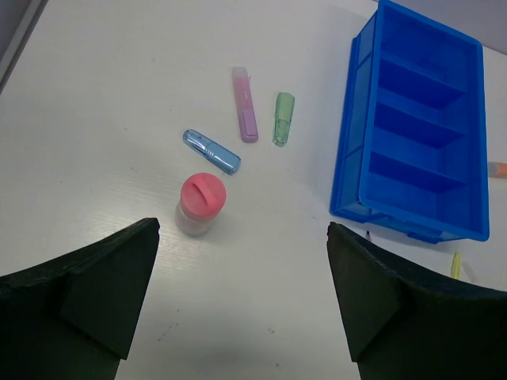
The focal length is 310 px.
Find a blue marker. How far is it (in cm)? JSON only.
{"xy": [214, 152], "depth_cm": 41.3}
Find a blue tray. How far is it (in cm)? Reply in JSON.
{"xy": [410, 172], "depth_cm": 45.5}
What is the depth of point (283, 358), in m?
0.381
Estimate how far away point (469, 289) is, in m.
0.069
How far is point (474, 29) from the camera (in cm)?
62.3
